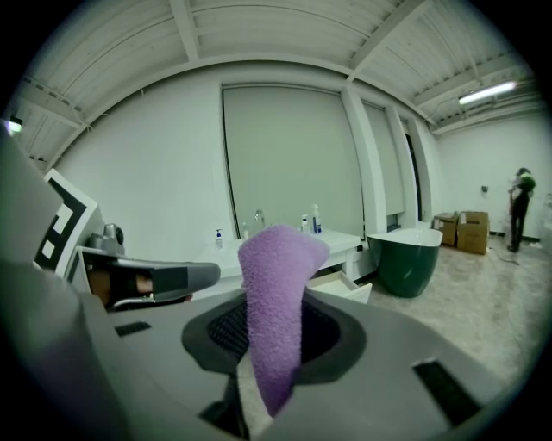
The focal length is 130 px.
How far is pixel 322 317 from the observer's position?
0.206ft

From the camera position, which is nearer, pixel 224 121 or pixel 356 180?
pixel 224 121

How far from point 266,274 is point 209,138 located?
1.267 m

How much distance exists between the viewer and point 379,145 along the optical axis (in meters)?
1.486

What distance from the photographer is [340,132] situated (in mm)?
1347

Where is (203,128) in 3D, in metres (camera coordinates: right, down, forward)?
(-0.639, -0.817, 0.908)

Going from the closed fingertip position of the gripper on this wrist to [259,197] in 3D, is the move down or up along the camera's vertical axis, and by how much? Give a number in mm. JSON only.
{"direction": "up", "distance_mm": 286}

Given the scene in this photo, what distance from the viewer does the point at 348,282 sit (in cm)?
67.6

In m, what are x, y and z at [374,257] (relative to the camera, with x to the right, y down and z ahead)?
(1.005, 0.371, 1.139)

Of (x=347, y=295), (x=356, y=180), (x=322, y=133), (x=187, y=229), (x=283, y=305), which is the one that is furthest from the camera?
(x=356, y=180)

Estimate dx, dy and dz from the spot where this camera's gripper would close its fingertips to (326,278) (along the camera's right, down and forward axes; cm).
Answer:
(31.1, 29.8, 63.6)

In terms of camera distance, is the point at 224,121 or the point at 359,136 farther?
the point at 359,136

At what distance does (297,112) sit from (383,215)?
1.606 m

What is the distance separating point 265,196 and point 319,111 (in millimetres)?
1273

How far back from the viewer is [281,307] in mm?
71

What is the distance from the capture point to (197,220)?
0.971 metres

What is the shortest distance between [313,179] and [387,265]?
3.782ft

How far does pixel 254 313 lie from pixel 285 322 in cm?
2.0

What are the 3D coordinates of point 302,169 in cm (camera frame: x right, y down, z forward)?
(26.0, -55.0, 128.6)

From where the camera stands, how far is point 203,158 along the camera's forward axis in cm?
93.7

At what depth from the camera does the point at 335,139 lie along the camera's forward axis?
1340 millimetres

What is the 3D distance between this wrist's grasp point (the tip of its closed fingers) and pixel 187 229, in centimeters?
113.0

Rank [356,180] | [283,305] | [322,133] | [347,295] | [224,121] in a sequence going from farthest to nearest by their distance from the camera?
[356,180] → [322,133] → [224,121] → [347,295] → [283,305]

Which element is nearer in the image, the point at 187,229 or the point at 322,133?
the point at 187,229

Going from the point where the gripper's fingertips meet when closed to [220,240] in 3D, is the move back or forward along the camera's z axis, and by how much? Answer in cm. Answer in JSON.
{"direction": "forward", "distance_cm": 80.6}

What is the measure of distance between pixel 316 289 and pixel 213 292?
0.581 metres

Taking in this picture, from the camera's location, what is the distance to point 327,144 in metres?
1.323
